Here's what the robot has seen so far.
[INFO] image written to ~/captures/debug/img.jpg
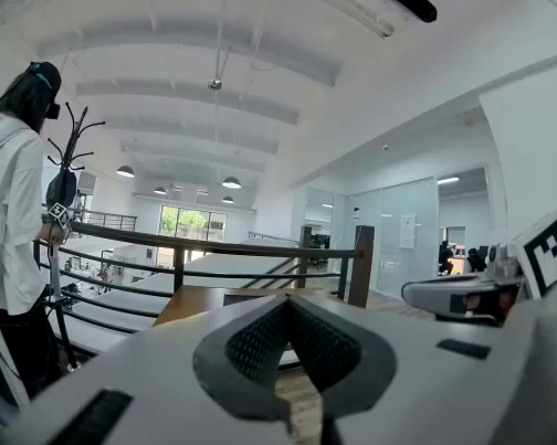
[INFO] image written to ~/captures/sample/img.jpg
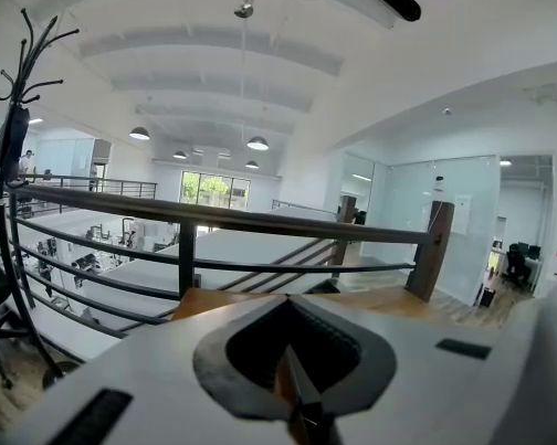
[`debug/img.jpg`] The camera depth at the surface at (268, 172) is 5.8 meters.
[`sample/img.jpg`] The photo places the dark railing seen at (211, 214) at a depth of 0.6 meters.
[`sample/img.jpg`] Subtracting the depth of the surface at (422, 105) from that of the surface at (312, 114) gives 2.7 meters.
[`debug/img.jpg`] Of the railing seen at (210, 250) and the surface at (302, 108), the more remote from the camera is the surface at (302, 108).
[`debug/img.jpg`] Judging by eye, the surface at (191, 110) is 3.5 meters from the camera.
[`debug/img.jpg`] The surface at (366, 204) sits 4.0 meters from the camera.
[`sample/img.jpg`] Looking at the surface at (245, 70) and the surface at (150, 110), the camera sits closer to the surface at (245, 70).
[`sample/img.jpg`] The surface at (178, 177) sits 6.0 meters from the camera.
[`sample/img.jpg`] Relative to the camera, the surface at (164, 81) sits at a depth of 3.1 meters.
